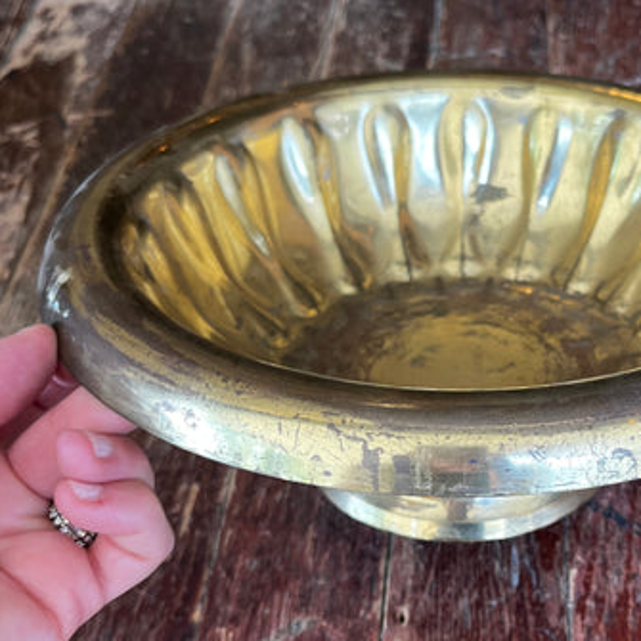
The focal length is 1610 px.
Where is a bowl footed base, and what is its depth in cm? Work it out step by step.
Location: (458, 513)
Edge pixels: (331, 502), (596, 490)
Apparent size = sqrt((596 - 331)**2 + (502 - 490)**2) = 265 px
Real size ~ 9.2 cm
Distance from the camera = focal length * real size / apparent size = 1610 * 9.2 / 265 = 55.9 cm
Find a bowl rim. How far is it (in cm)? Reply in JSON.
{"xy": [492, 416], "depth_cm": 44.0}
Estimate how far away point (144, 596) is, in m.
0.555
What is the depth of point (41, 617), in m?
0.514
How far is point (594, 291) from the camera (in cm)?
61.0
